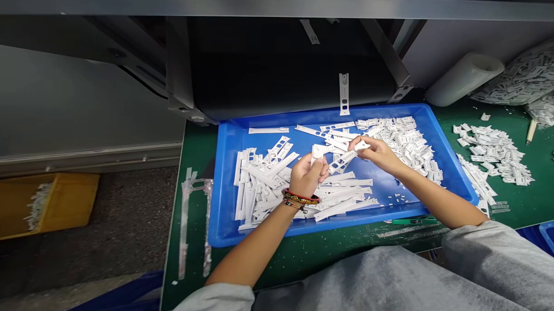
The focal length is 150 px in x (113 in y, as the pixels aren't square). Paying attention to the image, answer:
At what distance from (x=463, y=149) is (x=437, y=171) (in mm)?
181

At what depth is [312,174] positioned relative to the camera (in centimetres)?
22.1

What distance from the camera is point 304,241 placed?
341 mm

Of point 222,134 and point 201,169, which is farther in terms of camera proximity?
point 201,169

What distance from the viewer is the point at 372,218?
0.25 m

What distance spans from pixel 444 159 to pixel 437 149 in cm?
4.1

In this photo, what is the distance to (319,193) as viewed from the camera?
346mm

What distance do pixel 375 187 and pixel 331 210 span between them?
0.15m

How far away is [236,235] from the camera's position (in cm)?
35.3

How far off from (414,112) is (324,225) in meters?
0.49

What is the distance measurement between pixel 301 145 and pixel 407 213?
33.2 centimetres

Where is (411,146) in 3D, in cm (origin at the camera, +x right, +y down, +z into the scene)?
(36.2, -3.6, 31.2)

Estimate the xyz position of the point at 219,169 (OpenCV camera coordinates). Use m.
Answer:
(-0.112, 0.039, 0.379)

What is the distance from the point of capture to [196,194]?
465mm

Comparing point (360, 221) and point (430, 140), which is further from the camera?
point (430, 140)

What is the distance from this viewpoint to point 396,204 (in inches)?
11.76

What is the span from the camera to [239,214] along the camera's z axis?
38.1 cm

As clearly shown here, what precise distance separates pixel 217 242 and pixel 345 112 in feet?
1.39

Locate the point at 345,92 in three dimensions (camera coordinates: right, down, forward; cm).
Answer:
(14.2, -18.4, 28.9)

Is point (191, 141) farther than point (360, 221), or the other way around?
point (191, 141)

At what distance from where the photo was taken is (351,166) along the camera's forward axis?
398 millimetres
